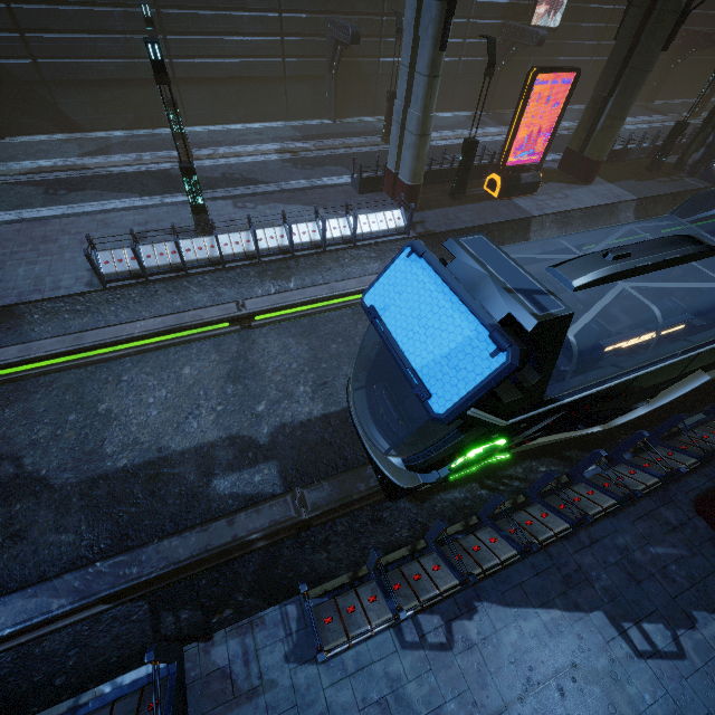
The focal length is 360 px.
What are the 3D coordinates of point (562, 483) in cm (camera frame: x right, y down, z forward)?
(439, 269, 765)

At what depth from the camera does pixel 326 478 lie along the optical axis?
795 centimetres

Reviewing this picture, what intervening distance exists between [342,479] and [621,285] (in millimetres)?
6327

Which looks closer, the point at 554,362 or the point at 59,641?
the point at 554,362

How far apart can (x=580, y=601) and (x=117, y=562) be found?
8465 mm

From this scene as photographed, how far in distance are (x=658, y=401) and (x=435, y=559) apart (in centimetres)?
613

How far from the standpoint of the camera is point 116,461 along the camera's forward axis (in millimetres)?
8656

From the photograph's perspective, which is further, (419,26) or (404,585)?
(419,26)

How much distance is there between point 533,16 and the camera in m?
23.3

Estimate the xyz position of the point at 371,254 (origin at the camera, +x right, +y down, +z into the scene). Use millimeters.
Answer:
(546, -4040, 13977)

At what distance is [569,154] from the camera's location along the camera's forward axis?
19.1 meters

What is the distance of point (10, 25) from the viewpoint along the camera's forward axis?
52.1 feet

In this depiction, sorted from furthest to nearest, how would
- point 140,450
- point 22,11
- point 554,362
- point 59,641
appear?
point 22,11
point 140,450
point 59,641
point 554,362

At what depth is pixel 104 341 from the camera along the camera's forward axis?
10.2 metres

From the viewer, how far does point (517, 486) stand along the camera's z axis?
26.8ft

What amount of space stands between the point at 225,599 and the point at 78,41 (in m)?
24.6

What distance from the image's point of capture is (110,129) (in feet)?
65.0

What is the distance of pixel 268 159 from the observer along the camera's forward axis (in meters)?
18.6

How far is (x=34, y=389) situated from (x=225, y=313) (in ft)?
17.9

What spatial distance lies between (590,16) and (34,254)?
1436 inches

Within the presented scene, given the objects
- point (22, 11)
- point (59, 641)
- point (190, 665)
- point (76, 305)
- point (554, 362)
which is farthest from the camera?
point (22, 11)

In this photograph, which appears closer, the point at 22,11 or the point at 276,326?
the point at 276,326

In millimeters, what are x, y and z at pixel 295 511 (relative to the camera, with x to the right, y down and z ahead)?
(-1293, 3203, 7453)
